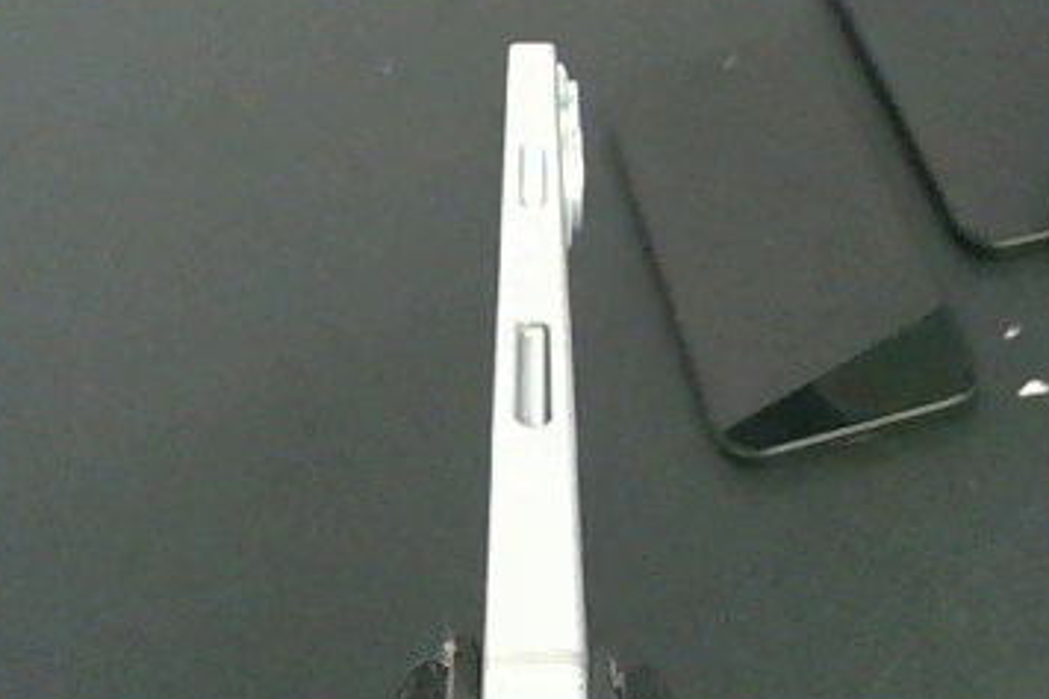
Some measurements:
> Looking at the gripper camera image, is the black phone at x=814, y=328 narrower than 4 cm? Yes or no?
No.
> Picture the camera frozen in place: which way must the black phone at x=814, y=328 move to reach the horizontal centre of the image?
Left.
